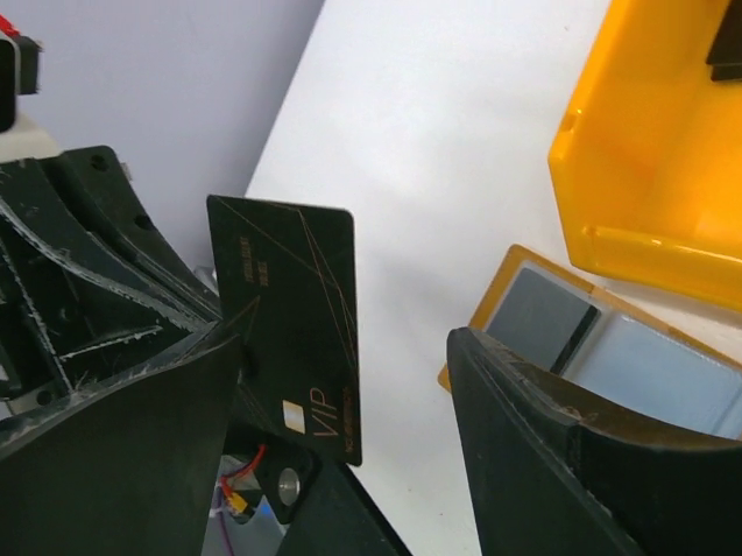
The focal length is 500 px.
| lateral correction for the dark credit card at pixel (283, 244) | left |
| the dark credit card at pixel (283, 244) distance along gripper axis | 21 mm |
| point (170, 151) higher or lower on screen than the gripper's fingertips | higher |
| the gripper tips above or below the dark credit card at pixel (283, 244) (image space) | below |
